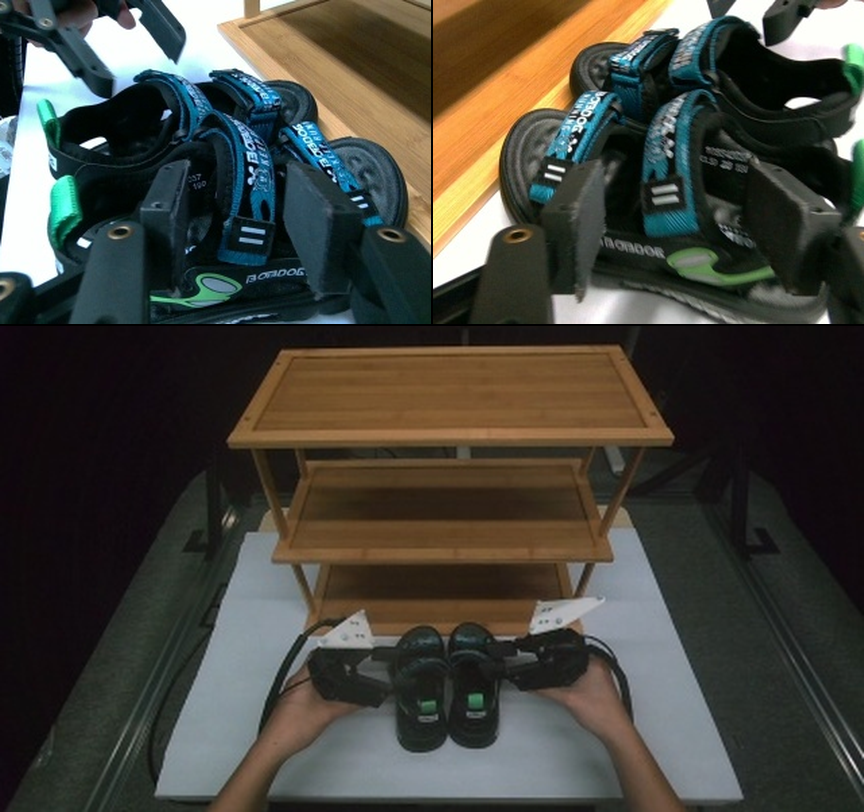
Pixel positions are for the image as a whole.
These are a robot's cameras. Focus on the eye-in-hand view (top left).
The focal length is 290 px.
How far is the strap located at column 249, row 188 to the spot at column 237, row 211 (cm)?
about 1.1 cm

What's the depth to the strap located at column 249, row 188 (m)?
about 0.114 m

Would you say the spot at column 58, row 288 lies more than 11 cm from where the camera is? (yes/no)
no

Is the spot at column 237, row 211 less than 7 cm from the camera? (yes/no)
no

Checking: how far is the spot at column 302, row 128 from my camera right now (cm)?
about 15.7 cm

